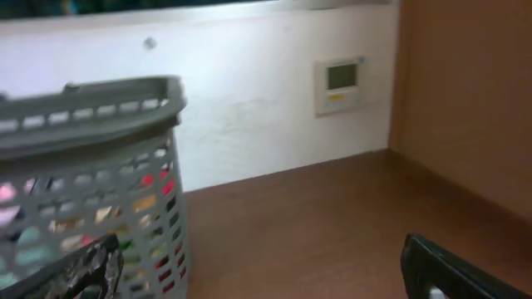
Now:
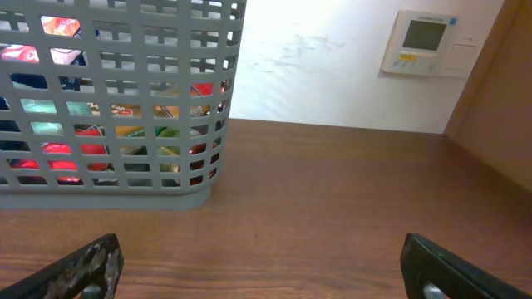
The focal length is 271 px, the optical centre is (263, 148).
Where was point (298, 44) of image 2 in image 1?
[236, 111]
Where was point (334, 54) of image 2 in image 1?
[271, 110]
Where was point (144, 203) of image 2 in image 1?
out of view
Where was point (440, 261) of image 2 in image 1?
on the gripper
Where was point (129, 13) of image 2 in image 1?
[67, 189]
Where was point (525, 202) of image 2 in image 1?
[461, 201]
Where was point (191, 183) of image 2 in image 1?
[164, 290]
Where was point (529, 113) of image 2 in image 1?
[442, 122]
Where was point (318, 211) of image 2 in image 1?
[288, 272]
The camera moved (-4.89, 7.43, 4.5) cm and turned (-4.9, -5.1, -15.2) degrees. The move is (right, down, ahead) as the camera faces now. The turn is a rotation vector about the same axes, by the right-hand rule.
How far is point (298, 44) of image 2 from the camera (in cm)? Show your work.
Match in image 1: (236, 111)
Lens distortion: small
Without the rotation = (236, 111) rotated by (4.9, 5.1, 15.2) degrees = (274, 85)
Parallax in y = 85 − 44 = 41 px
Pixels from centre = 85 − 148 = -63 px
Depth = (focal length × move down − pixels from centre × move ahead) / parallax = (271 × 7.43 − (-63) × 4.5) / 41 = (2013.53 − (-283.5)) / 41 = 2297.03 / 41 = 56.0 cm
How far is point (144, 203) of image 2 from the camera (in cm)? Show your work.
Match in image 1: out of view, so can't triangulate
Depth ≈ 33.0 cm
